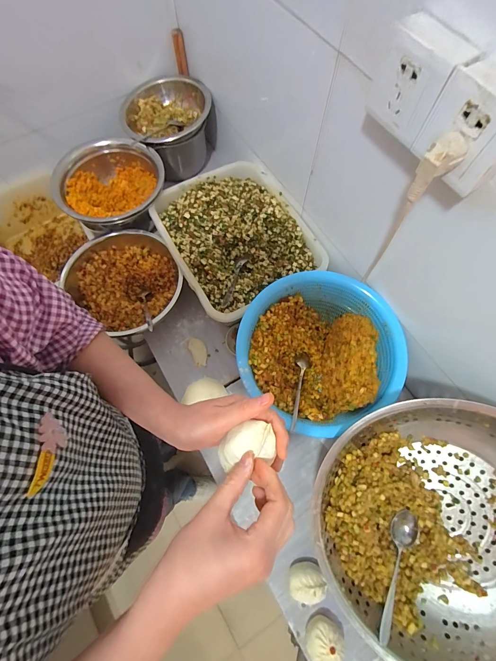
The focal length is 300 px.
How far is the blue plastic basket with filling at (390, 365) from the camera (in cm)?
62.0
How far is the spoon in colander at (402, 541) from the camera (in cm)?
49.9
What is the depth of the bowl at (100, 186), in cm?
77.8
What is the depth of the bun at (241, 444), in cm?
31.1
